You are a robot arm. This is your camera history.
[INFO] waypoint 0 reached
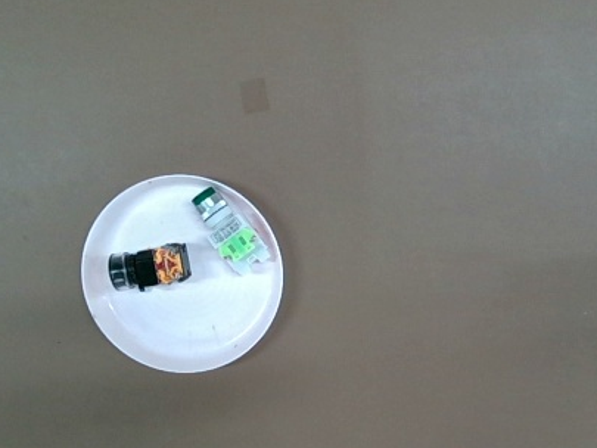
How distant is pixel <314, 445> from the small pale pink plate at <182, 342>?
0.166 m

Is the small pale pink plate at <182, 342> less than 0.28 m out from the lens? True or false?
false

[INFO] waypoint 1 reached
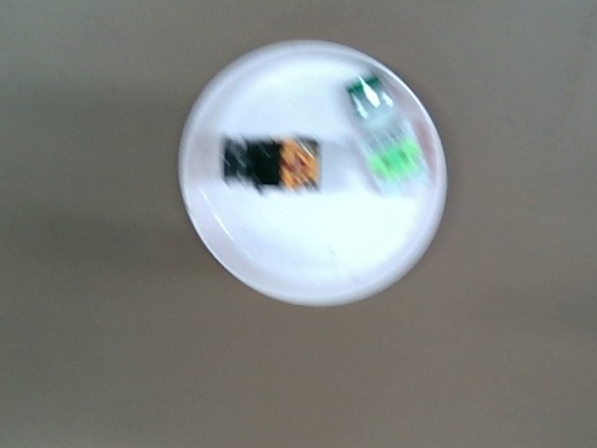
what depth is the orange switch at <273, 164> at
0.394 m

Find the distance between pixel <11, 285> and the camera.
0.474 m

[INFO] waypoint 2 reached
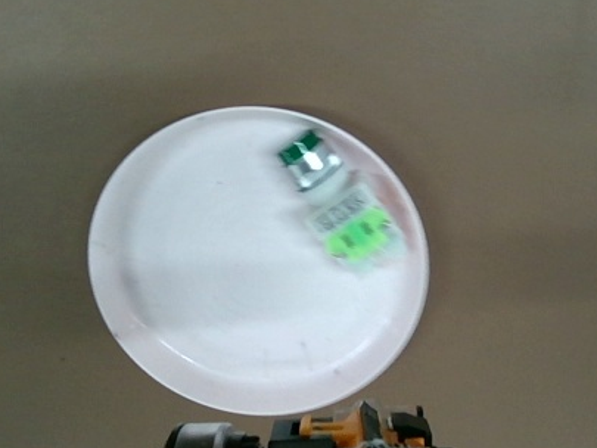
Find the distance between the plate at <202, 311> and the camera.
0.344 m

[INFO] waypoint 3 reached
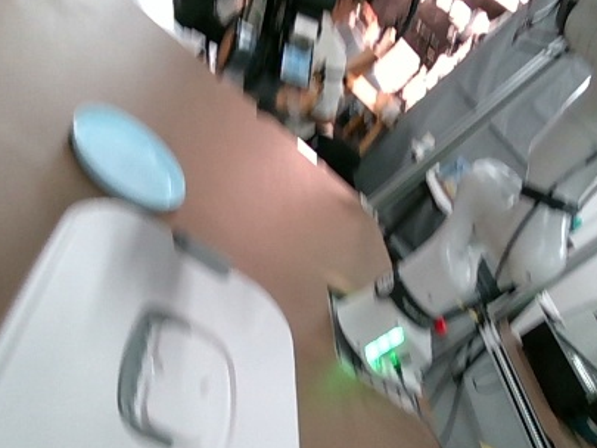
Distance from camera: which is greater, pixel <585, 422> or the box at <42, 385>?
pixel <585, 422>

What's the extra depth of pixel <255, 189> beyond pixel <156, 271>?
0.692 m

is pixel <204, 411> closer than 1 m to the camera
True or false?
true

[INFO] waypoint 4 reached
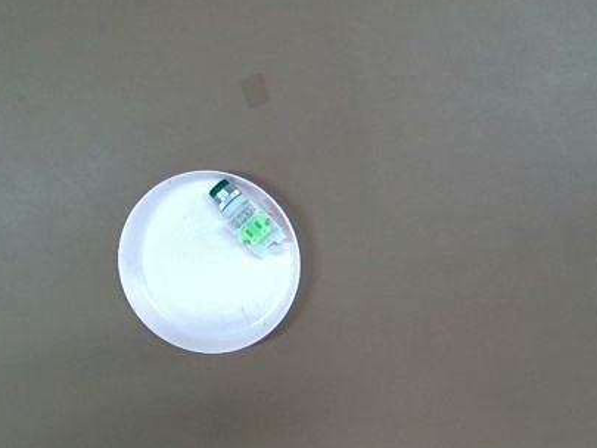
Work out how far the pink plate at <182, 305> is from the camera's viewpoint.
0.601 m

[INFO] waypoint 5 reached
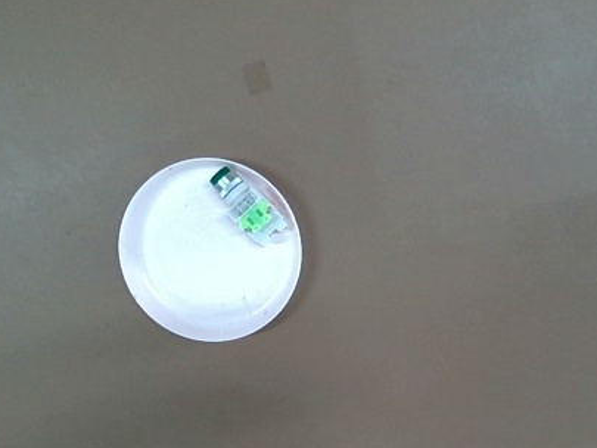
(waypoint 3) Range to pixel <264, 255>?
1.012 m

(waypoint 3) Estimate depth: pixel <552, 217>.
0.854 m

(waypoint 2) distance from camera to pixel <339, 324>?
0.343 m

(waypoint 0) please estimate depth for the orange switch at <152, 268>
0.521 m

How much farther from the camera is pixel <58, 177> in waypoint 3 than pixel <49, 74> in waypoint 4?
0.137 m

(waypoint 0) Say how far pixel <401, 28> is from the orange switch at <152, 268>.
0.314 m

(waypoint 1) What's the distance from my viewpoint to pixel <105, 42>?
0.413 m

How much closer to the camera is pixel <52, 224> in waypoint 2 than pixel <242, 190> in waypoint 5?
0.225 m

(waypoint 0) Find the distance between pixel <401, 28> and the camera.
0.527 m

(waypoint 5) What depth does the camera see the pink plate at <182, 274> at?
0.598 m

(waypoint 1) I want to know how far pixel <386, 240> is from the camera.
0.429 m

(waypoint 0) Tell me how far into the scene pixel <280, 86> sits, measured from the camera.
0.536 m

